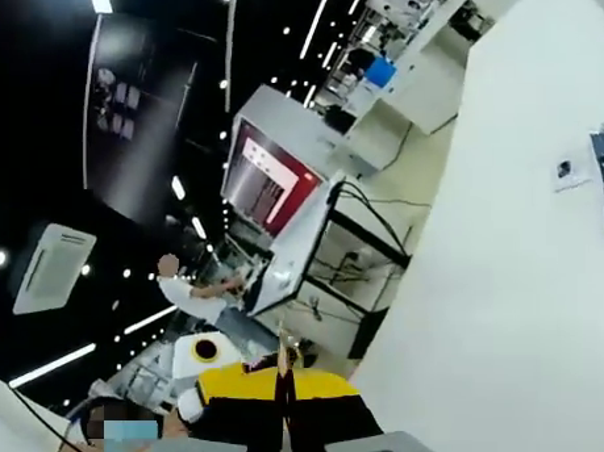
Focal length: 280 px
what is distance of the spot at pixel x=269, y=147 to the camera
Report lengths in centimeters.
roughly 58.1 centimeters
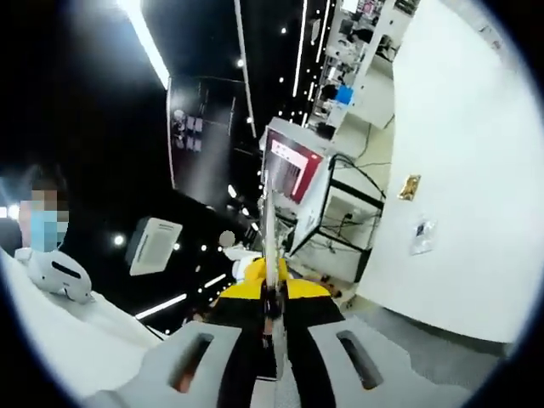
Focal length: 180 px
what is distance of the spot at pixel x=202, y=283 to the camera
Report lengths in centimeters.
roughly 479.5 centimeters
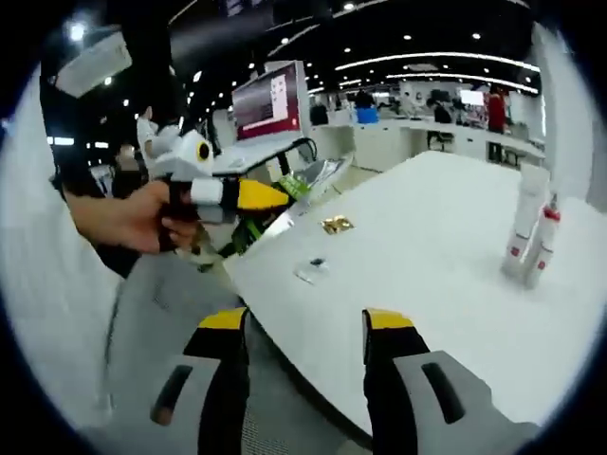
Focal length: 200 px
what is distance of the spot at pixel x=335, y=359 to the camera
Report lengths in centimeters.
roughly 20.4 centimeters
